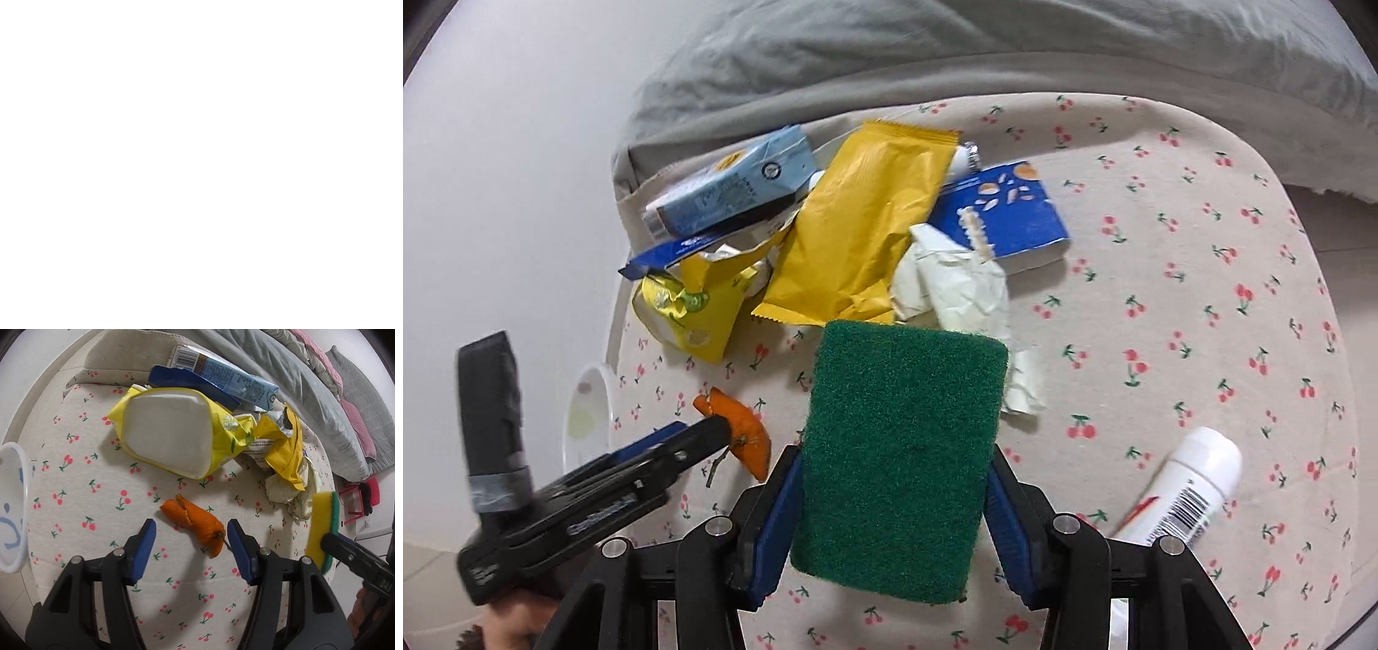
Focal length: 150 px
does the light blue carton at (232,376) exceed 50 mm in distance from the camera Yes
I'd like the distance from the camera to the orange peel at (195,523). 129 mm
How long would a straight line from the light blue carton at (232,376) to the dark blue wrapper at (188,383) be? 54 mm
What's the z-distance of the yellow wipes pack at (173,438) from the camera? 108 mm
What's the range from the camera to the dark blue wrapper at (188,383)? 86 mm
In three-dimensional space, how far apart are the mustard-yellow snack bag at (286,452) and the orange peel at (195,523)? 115 mm
